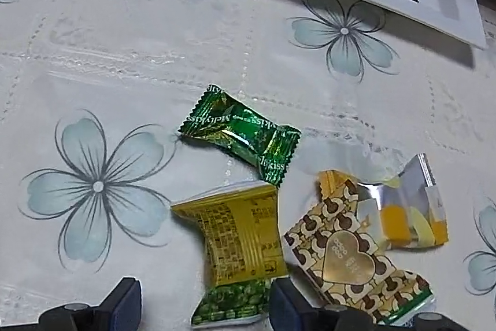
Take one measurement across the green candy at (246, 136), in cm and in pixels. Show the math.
True size ≈ 5.7 cm
Endpoints: (194, 108), (290, 160)
Size in the image = √((290 − 194)² + (160 − 108)²) = 109 px
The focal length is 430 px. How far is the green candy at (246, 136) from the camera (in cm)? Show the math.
Distance from the camera = focal length × true size / size in the image = 430 × 5.7 / 109 = 22.5 cm
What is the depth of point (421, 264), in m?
0.217
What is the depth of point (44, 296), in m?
0.192
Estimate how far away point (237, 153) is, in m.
0.219
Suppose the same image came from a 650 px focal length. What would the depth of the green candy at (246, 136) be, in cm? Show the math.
Distance from the camera = focal length × true size / size in the image = 650 × 5.7 / 109 = 34.0 cm
